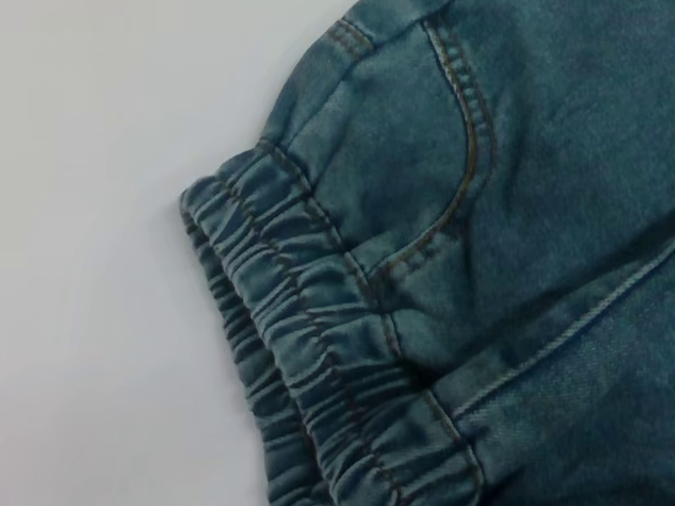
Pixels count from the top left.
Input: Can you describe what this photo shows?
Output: A blue denim garment with a gathered elastic waistband and a curved pocket lies on a plain, pale surface.
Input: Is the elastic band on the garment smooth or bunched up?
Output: The elastic band is bunched up into many small gathers.
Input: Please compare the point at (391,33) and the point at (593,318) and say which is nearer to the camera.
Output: The closer one is the point at (593,318).
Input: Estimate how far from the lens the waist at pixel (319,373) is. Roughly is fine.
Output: The waist at pixel (319,373) sits about 9 in away.
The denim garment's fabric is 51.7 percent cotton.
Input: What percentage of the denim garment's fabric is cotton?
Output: 51.7 percent
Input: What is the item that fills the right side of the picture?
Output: A denim garment
